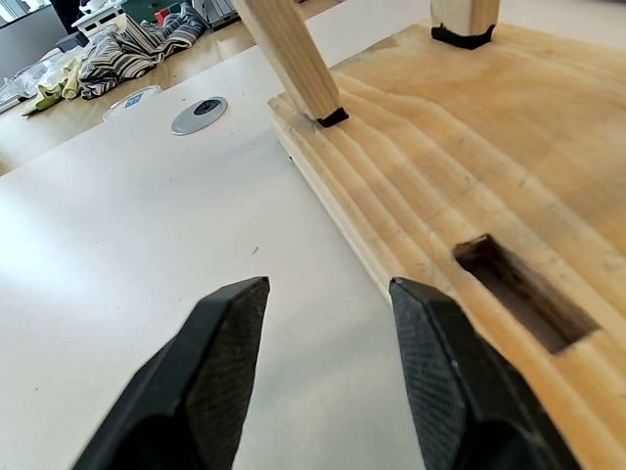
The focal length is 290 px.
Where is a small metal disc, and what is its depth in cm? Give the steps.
Location: (201, 115)
Endpoints: (171, 129), (226, 102)
Size in the image = √((226 - 171)² + (129 - 102)²) = 61 px
Actual size ≈ 6.0 cm
Distance = focal length · actual size / size in the image = 290 · 6.0 / 61 = 28.5 cm
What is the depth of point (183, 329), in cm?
6.4
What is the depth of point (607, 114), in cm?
13.5
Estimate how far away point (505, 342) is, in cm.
9.2
